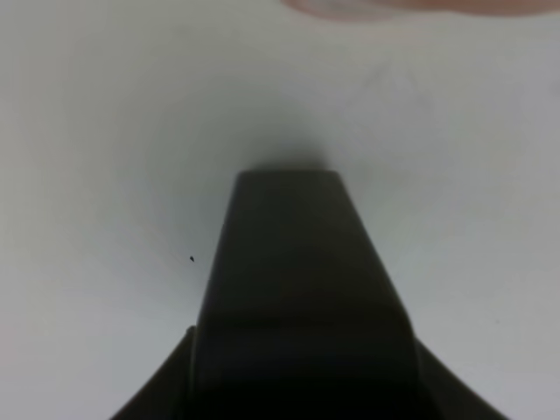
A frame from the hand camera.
Depth reading at the spot at pixel (85, 398)? Answer: Depth: 18.4 cm.
Is the spot at pixel (123, 360) nearer to the camera than the spot at pixel (358, 31), or the other way round? Answer: Going with the spot at pixel (358, 31).
How far from the spot at pixel (289, 27) is the spot at pixel (271, 98)? Answer: Around 2.0 cm, point to point.
Are the camera and the spot at pixel (54, 311) separated by more than 9 cm? Answer: yes
Is the spot at pixel (345, 183) out past 30 cm from the camera? Answer: no
What's the camera's distance to the spot at pixel (271, 98)? Answer: Estimated at 15.4 cm.
